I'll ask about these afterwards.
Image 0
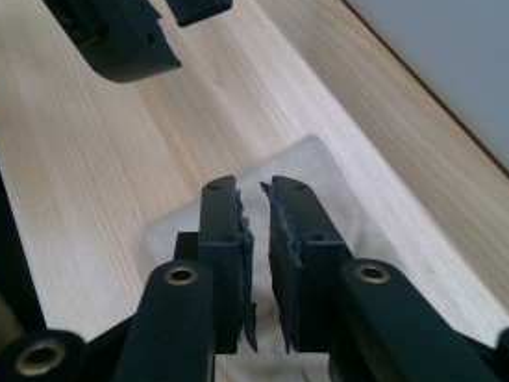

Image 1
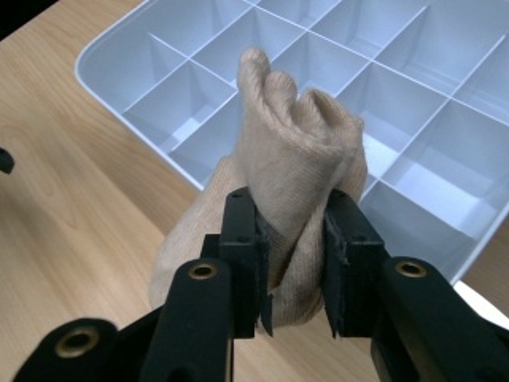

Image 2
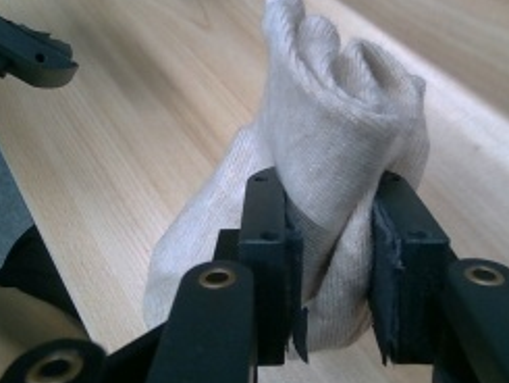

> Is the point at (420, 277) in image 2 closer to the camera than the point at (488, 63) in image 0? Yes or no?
Yes.
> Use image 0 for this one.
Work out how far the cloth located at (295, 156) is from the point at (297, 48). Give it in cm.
Around 7.0 centimeters.
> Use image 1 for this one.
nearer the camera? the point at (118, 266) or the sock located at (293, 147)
The sock located at (293, 147).
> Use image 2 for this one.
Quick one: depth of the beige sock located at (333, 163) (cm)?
Around 8.0 centimeters.
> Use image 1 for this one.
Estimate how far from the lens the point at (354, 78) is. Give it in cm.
Around 25.1 centimeters.
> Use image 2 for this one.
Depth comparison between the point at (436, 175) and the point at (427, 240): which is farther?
The point at (436, 175).
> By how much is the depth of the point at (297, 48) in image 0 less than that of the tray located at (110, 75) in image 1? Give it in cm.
7.2 centimeters.
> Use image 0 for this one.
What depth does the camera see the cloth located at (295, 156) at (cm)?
Around 20.4 centimeters.
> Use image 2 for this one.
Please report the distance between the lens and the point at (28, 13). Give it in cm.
Around 28.4 centimeters.
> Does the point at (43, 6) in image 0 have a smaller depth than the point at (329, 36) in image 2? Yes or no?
No.
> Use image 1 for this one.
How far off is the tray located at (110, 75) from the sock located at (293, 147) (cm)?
Around 27.9 centimeters.
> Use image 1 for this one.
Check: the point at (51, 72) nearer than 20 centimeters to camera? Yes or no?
No.
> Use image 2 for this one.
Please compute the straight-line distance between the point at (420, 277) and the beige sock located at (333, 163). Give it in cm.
Around 2.4 centimeters.
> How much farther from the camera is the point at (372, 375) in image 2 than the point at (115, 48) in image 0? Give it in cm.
4.4 centimeters.
